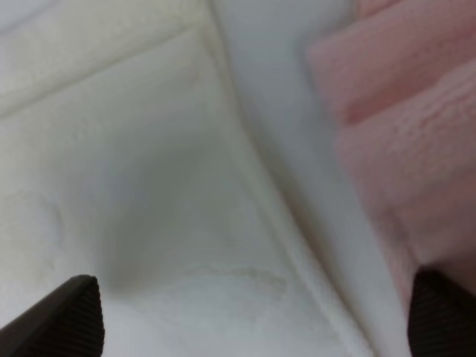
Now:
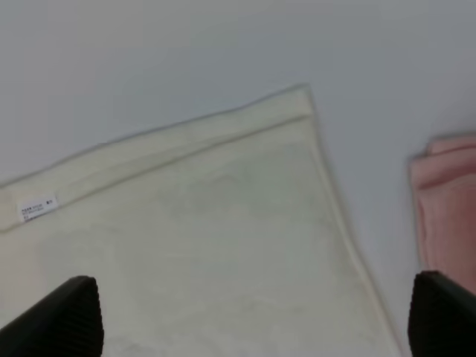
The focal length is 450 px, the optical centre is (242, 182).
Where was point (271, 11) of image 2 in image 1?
out of view
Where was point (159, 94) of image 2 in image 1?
out of view
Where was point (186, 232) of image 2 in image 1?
out of view
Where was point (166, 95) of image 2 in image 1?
out of view
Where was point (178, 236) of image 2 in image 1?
out of view
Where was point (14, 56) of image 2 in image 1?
out of view
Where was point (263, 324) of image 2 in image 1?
out of view
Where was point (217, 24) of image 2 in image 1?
out of view
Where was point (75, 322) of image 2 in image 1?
on the gripper
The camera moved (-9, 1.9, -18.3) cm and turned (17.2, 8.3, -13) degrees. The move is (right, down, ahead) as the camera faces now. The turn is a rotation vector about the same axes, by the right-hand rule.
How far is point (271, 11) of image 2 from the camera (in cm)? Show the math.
In image 1: out of view, so can't triangulate
Estimated depth: about 28.3 cm
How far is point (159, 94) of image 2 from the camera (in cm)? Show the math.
In image 1: out of view, so can't triangulate
Estimated depth: about 29.1 cm
